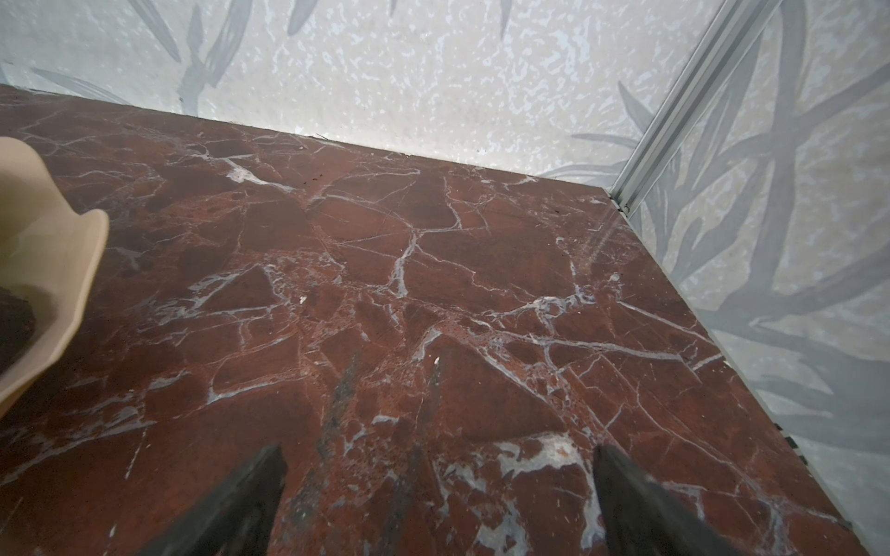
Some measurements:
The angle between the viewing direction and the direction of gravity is 47°.
